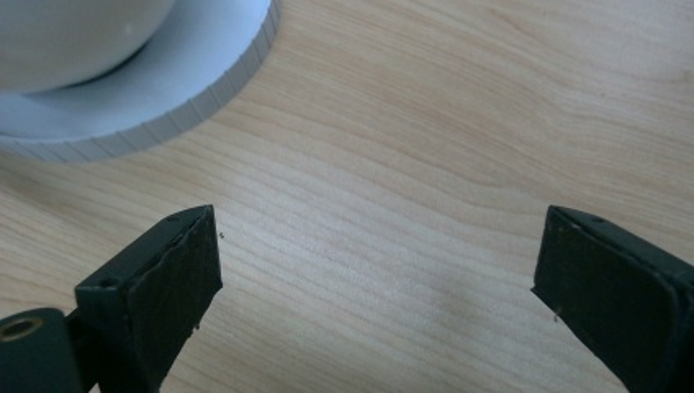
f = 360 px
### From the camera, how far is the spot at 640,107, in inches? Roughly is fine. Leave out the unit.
6

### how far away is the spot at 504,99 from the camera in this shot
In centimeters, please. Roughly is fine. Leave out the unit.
16

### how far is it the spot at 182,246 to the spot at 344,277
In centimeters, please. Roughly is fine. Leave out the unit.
7

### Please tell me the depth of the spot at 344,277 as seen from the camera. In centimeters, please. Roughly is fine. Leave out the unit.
13

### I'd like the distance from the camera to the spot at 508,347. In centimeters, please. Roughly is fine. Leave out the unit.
12

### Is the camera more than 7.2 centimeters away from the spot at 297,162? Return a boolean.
True

